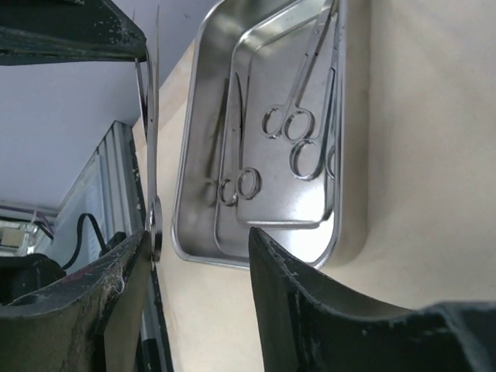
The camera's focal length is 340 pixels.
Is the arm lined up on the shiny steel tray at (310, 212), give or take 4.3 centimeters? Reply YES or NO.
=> NO.
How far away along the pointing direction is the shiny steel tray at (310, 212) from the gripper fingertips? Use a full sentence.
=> The fingertips would draw even with the shiny steel tray at (310, 212) after a forward move of 60 millimeters.
